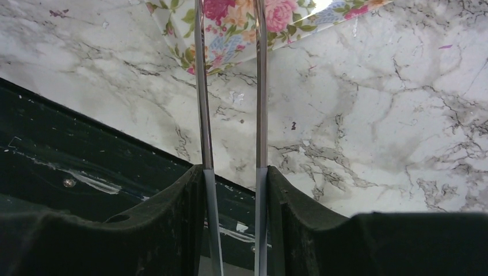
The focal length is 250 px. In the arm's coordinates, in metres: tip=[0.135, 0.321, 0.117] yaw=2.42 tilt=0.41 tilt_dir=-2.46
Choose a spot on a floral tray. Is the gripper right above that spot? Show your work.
Floral tray: at (297, 17)
Spot straight below the gripper: (232, 109)
Gap right in the picture ≈ 0.055 m
Gap up in the picture ≈ 0.081 m
Picture right, in the arm's axes = (cos(yaw), sin(yaw)) = (cos(2.42), sin(2.42)) = (-0.751, 0.661)
Picture up, in the arm's axes = (-sin(yaw), cos(yaw)) = (-0.661, -0.751)
Move = gap right * picture right + gap up * picture up = 0.055 * (-0.751, 0.661) + 0.081 * (-0.661, -0.751) = (-0.095, -0.024) m
Target = tip + move = (0.135, 0.321) + (-0.095, -0.024) = (0.040, 0.297) m
Length of the move = sqrt((-0.095)^2 + (-0.024)^2) = 0.098 m
Lined up (within 0.02 m)? 0.098 >= 0.02, so no
